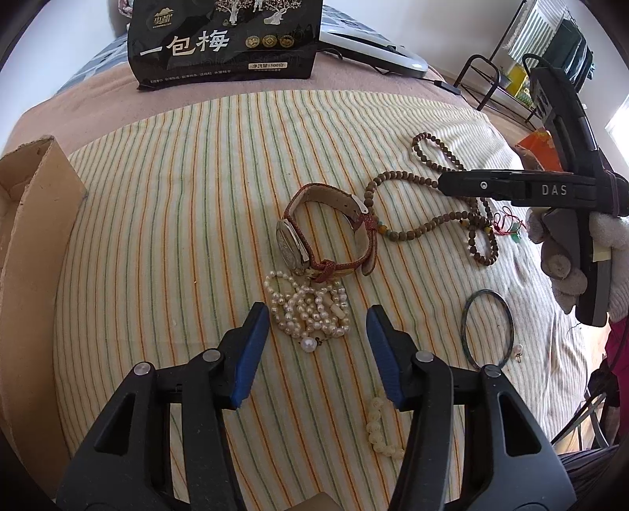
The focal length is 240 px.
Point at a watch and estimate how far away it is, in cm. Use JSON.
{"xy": [298, 254], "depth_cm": 12.5}
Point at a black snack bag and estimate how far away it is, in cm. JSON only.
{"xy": [274, 45], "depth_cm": 20.3}
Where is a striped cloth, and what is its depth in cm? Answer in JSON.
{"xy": [173, 250], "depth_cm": 12.9}
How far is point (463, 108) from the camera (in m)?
0.313
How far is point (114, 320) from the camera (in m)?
0.102
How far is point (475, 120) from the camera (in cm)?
30.6
